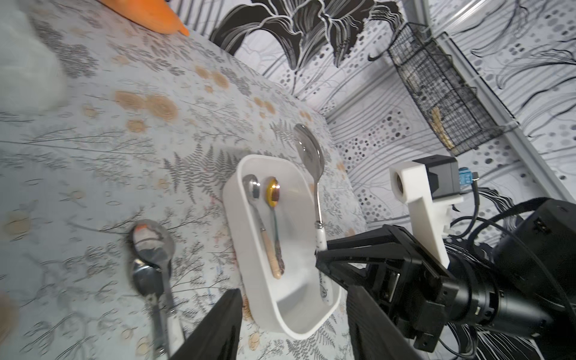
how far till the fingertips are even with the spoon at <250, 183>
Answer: approx. 243 mm
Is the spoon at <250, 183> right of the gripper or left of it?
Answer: left
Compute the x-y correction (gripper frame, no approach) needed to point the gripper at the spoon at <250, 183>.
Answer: 69 mm left, 70 mm down
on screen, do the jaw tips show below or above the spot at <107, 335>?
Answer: above
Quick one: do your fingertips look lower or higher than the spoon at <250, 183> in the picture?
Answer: lower
